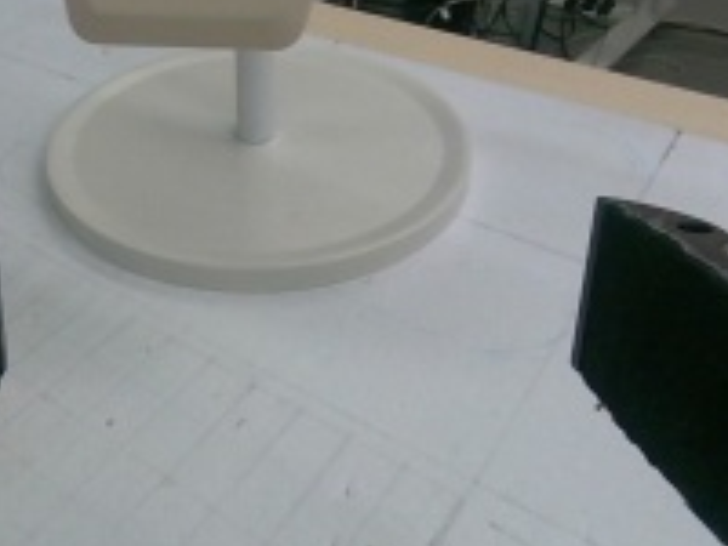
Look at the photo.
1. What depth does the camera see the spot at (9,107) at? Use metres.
approx. 0.422 metres
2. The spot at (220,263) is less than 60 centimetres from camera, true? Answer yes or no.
yes
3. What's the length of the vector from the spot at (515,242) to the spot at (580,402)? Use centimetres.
approx. 8.8 centimetres
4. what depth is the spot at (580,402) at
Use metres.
approx. 0.290 metres
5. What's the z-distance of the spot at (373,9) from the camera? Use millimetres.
approx. 1875 millimetres
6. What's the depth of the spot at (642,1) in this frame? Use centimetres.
approx. 206.0 centimetres
